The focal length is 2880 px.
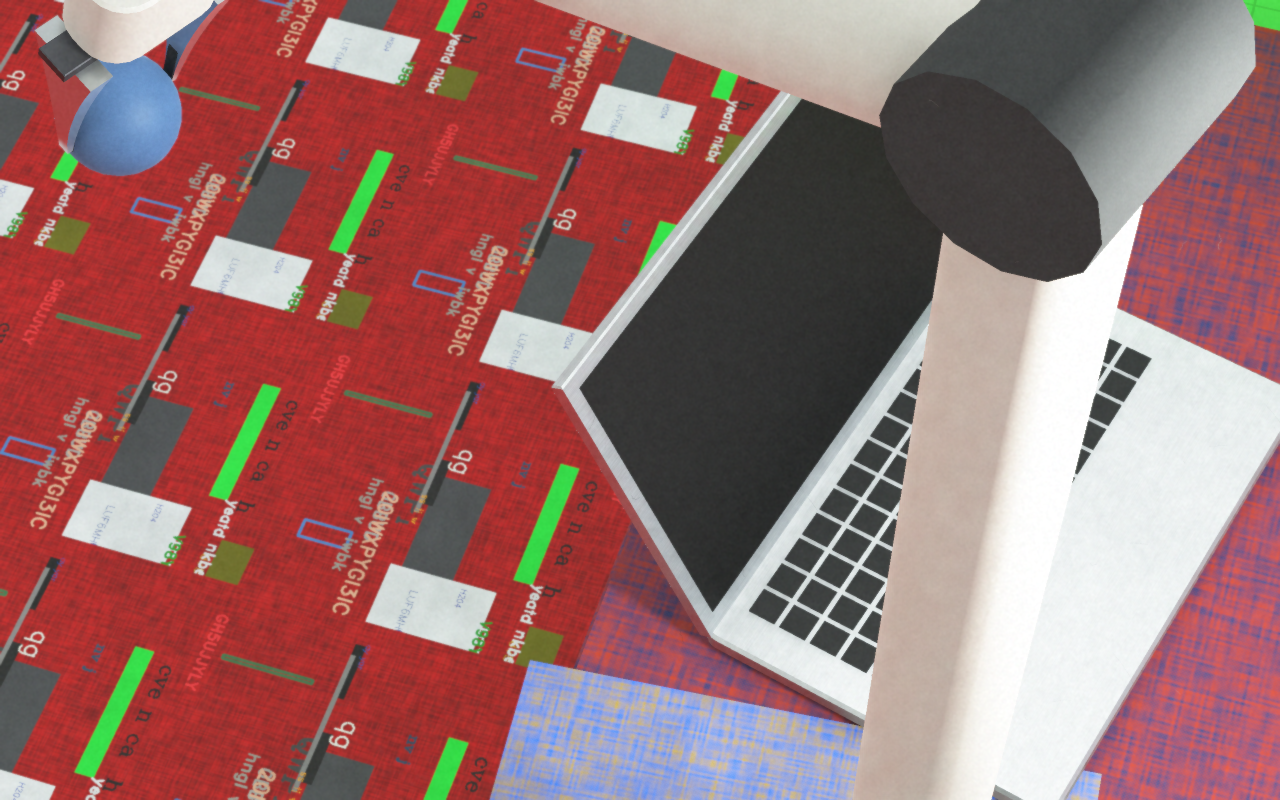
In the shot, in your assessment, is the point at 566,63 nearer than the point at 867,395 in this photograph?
No

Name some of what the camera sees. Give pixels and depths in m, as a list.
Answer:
- ball [130, 120]: 1.274 m

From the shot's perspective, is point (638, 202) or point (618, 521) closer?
point (618, 521)

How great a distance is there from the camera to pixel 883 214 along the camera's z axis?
161.7 centimetres

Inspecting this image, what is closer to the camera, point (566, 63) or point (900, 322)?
point (900, 322)

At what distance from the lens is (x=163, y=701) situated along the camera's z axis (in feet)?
8.025

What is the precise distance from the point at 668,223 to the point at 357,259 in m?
0.295

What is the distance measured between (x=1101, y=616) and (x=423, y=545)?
1.071 m

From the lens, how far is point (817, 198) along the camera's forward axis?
1.571 meters

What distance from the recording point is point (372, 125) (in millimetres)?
2799

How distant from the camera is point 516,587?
250.4cm

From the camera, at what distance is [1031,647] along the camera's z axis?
1542 millimetres

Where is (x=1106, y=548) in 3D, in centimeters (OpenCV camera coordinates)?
(25.5, 8.1, 157.6)

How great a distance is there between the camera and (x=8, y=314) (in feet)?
8.785

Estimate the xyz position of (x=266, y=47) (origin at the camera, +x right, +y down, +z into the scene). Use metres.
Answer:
(-0.371, -0.350, 2.857)

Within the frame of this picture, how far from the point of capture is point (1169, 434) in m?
1.618

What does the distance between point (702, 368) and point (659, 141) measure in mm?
1288

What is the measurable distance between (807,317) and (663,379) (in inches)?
4.75
